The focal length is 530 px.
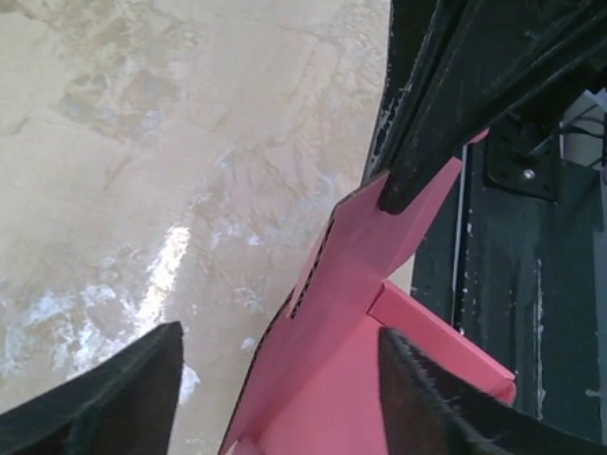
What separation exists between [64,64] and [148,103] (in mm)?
74

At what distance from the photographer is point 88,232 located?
1.193 feet

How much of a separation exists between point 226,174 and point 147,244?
0.273 ft

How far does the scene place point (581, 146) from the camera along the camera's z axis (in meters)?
0.49

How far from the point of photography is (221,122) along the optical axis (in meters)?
0.43

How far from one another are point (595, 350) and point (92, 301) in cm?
36.7

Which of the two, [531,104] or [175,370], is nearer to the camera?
[175,370]

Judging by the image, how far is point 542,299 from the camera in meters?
0.41

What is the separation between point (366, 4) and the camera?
1.741 ft

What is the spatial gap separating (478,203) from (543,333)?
117 mm

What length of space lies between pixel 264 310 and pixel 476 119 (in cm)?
26.3

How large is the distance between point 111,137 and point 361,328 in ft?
0.83

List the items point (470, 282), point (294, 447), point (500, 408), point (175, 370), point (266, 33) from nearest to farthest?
point (500, 408) < point (175, 370) < point (294, 447) < point (470, 282) < point (266, 33)

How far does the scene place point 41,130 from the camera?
1.284ft

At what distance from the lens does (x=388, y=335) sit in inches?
5.16

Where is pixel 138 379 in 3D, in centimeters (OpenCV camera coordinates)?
(-3.3, 3.0, 10.4)

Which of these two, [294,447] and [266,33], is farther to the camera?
[266,33]

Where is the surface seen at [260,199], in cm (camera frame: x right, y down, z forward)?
(-3.3, -2.1, 40.5)

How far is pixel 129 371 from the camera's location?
103 millimetres

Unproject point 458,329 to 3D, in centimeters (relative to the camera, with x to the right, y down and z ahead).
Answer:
(11.4, 7.6, 38.6)

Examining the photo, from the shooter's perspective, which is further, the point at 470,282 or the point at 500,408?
the point at 470,282

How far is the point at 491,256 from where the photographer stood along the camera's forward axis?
42.0 cm

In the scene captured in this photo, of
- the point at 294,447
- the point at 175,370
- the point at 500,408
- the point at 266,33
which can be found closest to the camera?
the point at 500,408
